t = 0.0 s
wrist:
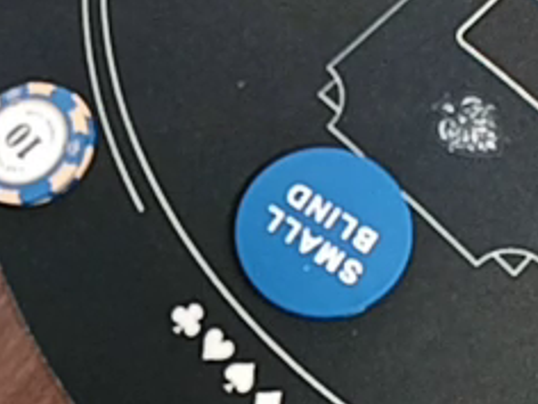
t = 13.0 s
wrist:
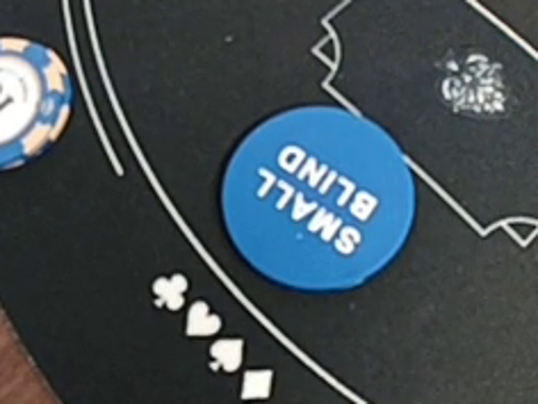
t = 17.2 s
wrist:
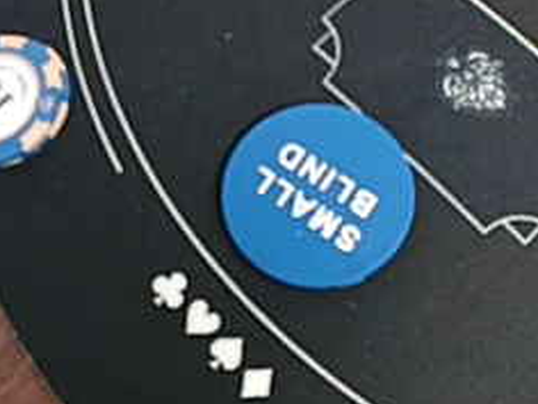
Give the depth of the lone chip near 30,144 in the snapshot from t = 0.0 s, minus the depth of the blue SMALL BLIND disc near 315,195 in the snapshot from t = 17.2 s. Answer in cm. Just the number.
3.9

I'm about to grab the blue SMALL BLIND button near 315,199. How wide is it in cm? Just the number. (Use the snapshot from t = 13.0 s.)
5.0

